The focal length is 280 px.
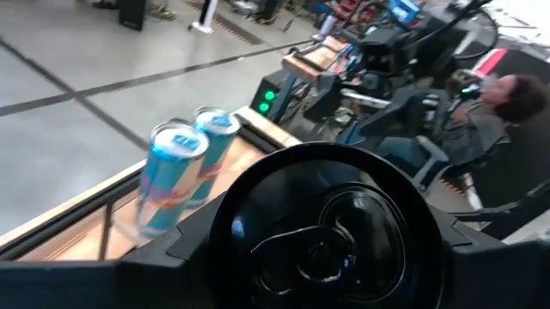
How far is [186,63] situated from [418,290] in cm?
332.3

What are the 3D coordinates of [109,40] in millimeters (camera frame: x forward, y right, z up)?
(2743, -1663, 1156)

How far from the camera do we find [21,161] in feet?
4.621

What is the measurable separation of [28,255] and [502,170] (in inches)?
167.30

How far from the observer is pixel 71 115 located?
1.802 m

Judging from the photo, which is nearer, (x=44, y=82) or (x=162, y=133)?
(x=162, y=133)

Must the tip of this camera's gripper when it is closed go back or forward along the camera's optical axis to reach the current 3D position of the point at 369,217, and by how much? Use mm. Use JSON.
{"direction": "back", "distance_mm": 32}

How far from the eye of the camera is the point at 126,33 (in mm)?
3012

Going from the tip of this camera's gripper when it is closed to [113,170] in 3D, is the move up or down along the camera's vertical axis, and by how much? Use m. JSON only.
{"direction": "down", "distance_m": 0.060}

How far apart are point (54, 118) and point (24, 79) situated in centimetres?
44.4

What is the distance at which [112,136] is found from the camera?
1819 millimetres

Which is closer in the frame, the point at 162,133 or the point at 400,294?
the point at 400,294

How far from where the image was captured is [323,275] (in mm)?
73

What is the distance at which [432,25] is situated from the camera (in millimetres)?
354

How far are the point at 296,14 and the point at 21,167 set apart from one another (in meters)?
6.458

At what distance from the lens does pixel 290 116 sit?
2.821 m

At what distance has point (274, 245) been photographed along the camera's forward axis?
0.246 feet

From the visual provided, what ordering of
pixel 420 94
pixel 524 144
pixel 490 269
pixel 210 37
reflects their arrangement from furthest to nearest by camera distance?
1. pixel 210 37
2. pixel 524 144
3. pixel 420 94
4. pixel 490 269

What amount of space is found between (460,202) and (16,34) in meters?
4.734

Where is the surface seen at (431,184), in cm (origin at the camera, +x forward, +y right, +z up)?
(200.0, 112.1, -20.4)

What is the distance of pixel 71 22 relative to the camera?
2.683m

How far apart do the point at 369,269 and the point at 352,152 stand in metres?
0.032

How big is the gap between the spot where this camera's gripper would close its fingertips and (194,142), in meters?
0.192

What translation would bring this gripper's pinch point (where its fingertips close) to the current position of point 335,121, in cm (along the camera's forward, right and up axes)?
(273.5, 59.0, 38.1)

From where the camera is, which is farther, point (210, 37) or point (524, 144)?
point (210, 37)

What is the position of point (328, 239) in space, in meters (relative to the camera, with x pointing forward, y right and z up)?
(0.074, 0.014, -0.022)

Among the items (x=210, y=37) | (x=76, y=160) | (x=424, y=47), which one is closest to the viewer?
(x=424, y=47)
